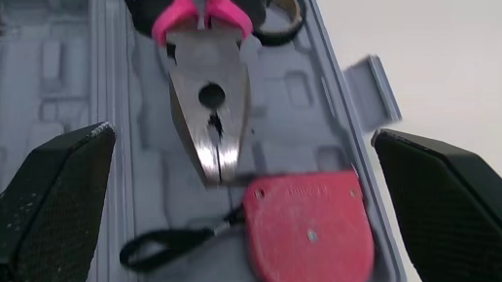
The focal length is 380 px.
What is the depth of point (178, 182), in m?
0.184
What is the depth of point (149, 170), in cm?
18.4
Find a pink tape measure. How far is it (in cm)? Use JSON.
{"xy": [306, 222], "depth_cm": 17.0}
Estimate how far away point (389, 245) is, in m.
0.172
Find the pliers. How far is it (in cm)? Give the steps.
Position in the image: (209, 79)
Opposite edges: (138, 30), (256, 28)
Size in the image = √((256 − 138)² + (30 − 28)²) = 118 px
Real size ≈ 4.3 cm
Depth = focal length × real size / size in the image = 380 × 4.3 / 118 = 13.8 cm
